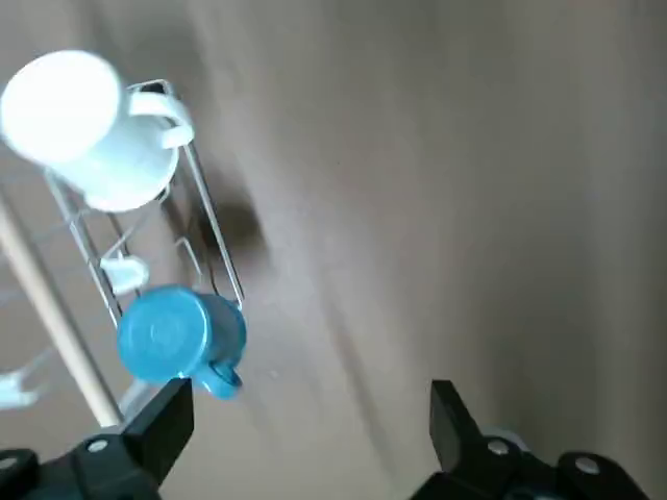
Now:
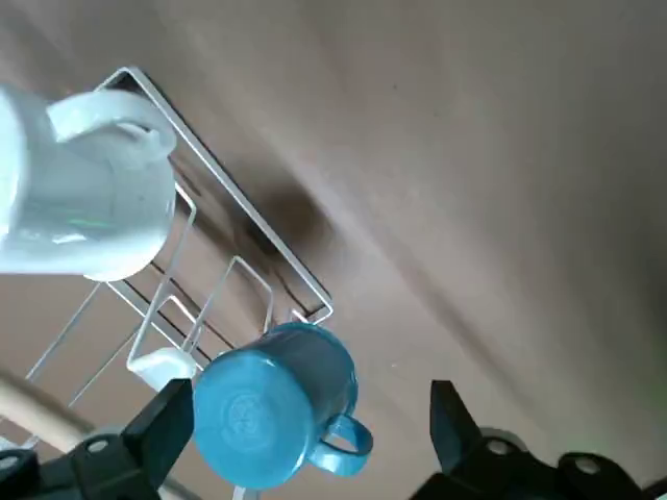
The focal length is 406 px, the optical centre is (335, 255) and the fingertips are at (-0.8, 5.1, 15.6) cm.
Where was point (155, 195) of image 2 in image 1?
[162, 166]
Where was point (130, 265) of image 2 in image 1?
[126, 202]
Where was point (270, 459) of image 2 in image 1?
[169, 363]
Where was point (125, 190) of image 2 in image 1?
[147, 155]
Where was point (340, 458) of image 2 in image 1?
[218, 383]
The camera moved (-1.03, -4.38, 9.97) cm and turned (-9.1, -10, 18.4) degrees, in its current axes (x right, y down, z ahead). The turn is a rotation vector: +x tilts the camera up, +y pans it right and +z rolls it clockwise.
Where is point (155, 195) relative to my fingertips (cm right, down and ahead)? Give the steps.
Same point in image 1: (162, 166)
Lens distortion: small
With the camera's turn undone = (162, 166) rotated by (9.1, 10, -18.4) degrees = (207, 152)
Parallax in x = 207 - 155 = 52 px
Pixels from centre = 207 - 335 = -128 px
Depth = (focal length * move right - pixels from centre * move ahead) / parallax = (406 * (-1.03) - (-128) * 9.97) / 52 = (-418.18 - (-1276.16)) / 52 = 857.98 / 52 = 16.5 cm
Right of the camera = (x - centre x) * depth / focal length = (155 - 335) * 16.5 / 406 = -7.3 cm
Down from the camera = (y - centre y) * depth / focal length = (195 - 255) * 16.5 / 406 = -2.4 cm
From the fingertips = (right, down, depth) - fingertips = (-7.3, -2.4, 16.5) - (-0.8, 5.1, 15.6) = (-6.5, -7.5, 0.9) cm
Is that point where the fingertips would close? no
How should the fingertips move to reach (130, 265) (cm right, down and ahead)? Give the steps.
Same point in image 1: (126, 202)
Lens distortion: small
With the camera's turn undone = (126, 202) rotated by (9.1, 10, -18.4) degrees = (189, 197)
Parallax in y = 197 - 265 = -68 px
Pixels from centre = 197 - 255 = -58 px
Depth = (focal length * move down - pixels from centre * move ahead) / parallax = (406 * (-4.38) - (-58) * 9.97) / (-68) = (-1778.28 - (-578.26)) / (-68) = -1200.02 / (-68) = 17.6 cm
Right of the camera = (x - centre x) * depth / focal length = (130 - 335) * 17.6 / 406 = -8.9 cm
Down from the camera = (y - centre y) * depth / focal length = (265 - 255) * 17.6 / 406 = 0.4 cm
From the fingertips = (right, down, depth) - fingertips = (-8.9, 0.4, 17.6) - (-0.8, 5.1, 15.6) = (-8.1, -4.7, 2.0) cm
Is that point where the fingertips would close? no
